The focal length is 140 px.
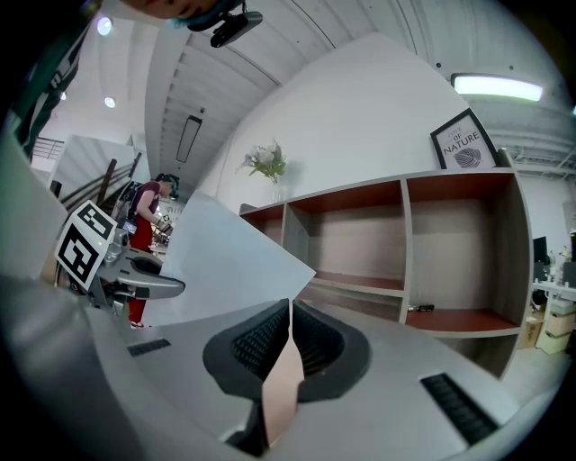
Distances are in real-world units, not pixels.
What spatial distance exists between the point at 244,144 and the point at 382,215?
1.455 metres

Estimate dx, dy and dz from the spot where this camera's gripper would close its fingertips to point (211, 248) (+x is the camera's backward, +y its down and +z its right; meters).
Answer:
(-0.074, -0.027, -0.108)

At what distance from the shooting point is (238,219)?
18.8cm

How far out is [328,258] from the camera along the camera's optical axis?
17.57 inches

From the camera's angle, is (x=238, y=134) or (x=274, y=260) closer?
(x=274, y=260)

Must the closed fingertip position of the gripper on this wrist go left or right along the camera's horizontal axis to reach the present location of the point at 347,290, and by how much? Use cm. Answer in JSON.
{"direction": "right", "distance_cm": 17.4}

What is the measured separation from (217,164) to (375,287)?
7.967 ft

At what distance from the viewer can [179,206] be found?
155.10 inches

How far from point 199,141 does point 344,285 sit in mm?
3084

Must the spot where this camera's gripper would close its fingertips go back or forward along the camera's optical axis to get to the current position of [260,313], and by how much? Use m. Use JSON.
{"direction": "back", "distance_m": 0.028}

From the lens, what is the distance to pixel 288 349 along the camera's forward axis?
33.1cm

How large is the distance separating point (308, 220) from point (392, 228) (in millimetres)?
283

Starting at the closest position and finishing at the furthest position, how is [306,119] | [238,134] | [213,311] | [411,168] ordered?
[213,311] → [411,168] → [306,119] → [238,134]

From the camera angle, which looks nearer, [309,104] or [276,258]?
[276,258]

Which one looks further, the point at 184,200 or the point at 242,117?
the point at 184,200

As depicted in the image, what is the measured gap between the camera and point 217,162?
76.37 inches

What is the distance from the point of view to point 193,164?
8.540 feet

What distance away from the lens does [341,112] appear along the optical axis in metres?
0.505

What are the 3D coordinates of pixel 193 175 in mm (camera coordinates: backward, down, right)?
(-3014, -1477, -2581)

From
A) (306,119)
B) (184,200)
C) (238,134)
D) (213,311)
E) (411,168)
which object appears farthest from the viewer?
(184,200)

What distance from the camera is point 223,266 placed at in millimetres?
186

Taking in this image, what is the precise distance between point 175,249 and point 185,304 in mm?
94

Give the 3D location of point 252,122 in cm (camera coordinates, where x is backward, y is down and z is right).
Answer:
(-127.5, -122.0, -43.1)

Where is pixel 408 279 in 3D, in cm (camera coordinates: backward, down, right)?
(-19.2, 8.7, 21.1)

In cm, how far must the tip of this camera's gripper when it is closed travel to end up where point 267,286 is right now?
10.6

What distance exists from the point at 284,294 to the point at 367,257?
28.3cm

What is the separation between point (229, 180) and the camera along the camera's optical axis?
1269 millimetres
